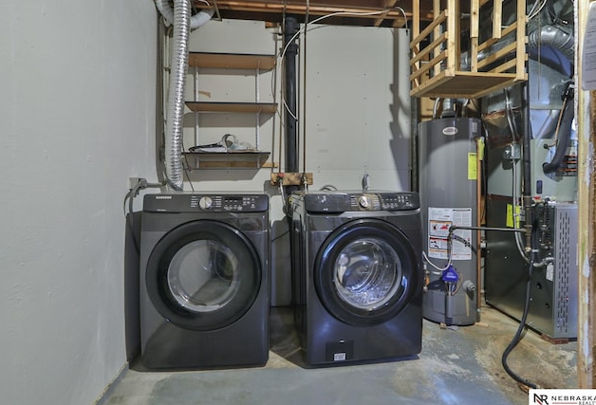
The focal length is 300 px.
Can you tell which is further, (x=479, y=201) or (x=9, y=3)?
(x=479, y=201)

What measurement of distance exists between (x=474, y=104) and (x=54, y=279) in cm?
295

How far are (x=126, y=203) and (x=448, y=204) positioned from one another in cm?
201

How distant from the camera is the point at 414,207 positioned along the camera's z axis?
1.63m

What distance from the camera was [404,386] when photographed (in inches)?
56.9

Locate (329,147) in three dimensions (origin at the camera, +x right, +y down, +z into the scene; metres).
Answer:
(0.27, -0.46, 2.48)

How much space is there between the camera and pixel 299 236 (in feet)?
5.84

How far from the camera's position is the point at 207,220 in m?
1.54

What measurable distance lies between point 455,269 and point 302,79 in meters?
1.85

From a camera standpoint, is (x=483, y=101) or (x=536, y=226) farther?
(x=483, y=101)

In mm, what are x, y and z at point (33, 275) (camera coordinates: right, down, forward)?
(-837, 231, 948)

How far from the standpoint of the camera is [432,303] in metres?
2.12

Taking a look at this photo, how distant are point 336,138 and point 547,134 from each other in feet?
4.81

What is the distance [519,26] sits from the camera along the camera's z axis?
1800mm

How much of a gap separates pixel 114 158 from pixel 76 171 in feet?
0.98

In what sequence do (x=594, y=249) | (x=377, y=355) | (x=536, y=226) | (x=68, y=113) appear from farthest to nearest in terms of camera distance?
(x=536, y=226)
(x=377, y=355)
(x=68, y=113)
(x=594, y=249)

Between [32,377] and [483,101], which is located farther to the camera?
[483,101]

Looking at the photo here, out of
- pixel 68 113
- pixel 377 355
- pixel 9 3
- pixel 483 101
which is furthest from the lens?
pixel 483 101

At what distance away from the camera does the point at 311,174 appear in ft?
7.90

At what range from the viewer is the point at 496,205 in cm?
224

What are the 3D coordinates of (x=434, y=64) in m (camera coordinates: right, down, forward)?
(0.88, -0.90, 1.92)

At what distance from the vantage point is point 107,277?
4.57ft

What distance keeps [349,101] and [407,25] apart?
0.84m
